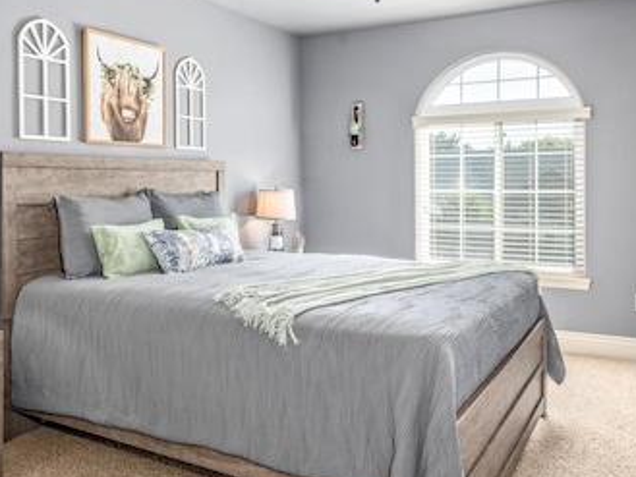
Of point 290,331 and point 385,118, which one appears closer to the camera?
point 290,331

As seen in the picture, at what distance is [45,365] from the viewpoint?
9.79ft

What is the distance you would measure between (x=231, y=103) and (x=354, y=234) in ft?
5.40

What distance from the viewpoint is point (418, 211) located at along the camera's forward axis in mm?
5260

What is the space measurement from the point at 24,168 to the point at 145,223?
0.70 metres

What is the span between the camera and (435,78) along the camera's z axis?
505 cm

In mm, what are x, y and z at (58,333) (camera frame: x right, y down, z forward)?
(-1227, 442, 2936)

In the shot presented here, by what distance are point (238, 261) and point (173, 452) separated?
1.34 metres

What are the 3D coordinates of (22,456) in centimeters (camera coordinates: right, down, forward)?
(-141, 103, 298)

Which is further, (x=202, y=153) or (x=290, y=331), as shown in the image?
(x=202, y=153)

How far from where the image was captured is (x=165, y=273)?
3252mm

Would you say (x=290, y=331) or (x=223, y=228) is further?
(x=223, y=228)

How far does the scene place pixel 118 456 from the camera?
117 inches

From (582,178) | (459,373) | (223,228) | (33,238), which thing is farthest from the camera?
(582,178)

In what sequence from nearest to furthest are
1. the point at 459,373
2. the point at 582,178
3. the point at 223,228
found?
1. the point at 459,373
2. the point at 223,228
3. the point at 582,178

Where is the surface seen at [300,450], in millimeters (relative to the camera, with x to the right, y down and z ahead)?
(-62, 757, 2243)

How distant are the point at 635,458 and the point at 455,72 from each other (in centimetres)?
323

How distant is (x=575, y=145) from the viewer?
4.58m

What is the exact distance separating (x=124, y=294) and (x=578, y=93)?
11.7 feet

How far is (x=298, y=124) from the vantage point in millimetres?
5683

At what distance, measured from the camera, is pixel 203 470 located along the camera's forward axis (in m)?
2.82

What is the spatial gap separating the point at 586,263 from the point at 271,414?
3.22 m

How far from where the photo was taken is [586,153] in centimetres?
453
